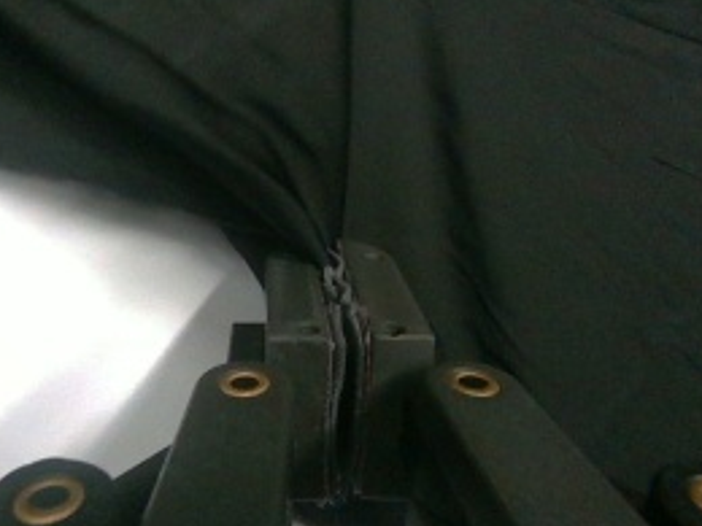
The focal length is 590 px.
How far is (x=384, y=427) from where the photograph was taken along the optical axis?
0.263 ft

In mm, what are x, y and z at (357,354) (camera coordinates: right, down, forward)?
(1, 12, 80)

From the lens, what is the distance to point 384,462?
0.082 m

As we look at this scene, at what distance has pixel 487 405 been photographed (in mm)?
70

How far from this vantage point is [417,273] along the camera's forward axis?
0.142 metres

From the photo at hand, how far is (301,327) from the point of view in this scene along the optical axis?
7.9 cm

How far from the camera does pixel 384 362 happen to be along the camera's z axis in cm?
7.8

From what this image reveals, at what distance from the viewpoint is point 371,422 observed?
0.079 meters

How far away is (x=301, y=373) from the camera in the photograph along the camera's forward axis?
0.256 ft

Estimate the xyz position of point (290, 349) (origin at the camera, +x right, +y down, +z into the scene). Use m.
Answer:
(-0.008, 0.011, 0.077)

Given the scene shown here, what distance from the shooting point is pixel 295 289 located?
0.296 feet
